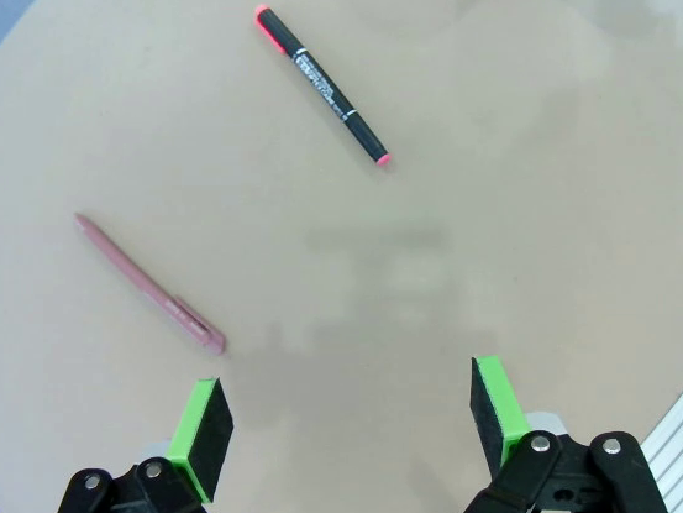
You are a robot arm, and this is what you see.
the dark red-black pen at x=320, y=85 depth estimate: 10.2 in
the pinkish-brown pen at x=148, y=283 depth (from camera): 10.6 in
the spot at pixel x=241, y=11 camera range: 10.8 in
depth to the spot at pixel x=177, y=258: 10.7 in
